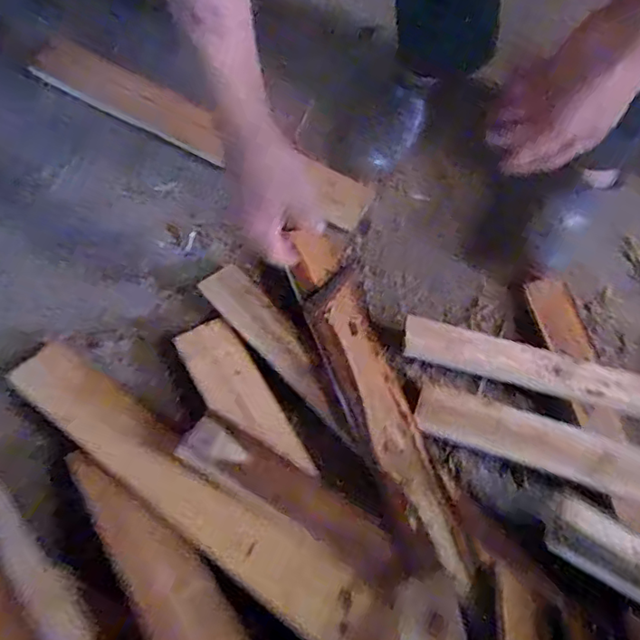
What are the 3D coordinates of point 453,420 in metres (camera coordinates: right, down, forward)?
(0.140, 0.105, 0.577)

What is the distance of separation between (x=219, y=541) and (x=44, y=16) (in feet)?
2.082

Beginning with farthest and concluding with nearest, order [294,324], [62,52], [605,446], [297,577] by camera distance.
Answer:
1. [62,52]
2. [294,324]
3. [605,446]
4. [297,577]

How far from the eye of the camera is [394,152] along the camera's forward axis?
0.691 m

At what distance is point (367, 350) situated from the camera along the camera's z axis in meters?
0.598

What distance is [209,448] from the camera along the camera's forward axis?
0.514 m

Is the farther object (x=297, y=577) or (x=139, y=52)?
(x=139, y=52)

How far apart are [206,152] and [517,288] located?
44.2cm

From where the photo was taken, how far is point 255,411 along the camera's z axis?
22.68 inches

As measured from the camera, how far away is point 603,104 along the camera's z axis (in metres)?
0.367

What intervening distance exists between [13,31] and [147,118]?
0.169m

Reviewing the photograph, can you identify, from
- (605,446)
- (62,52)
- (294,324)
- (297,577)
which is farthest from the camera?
(62,52)

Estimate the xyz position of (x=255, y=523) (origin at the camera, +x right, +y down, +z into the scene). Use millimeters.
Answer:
(-58, 186, 516)

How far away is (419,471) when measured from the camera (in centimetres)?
53.8

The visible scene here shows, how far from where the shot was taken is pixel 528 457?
54.3 cm

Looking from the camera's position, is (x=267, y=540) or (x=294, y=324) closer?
(x=267, y=540)

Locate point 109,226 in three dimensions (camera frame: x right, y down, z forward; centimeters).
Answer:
(-26.4, -11.8, 72.4)

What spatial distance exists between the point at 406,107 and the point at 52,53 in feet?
1.450

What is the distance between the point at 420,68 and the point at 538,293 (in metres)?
0.310

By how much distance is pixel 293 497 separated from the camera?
1.736ft

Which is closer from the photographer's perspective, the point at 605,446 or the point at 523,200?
the point at 605,446

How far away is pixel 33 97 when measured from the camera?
0.721m

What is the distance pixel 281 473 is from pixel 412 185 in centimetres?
38.2
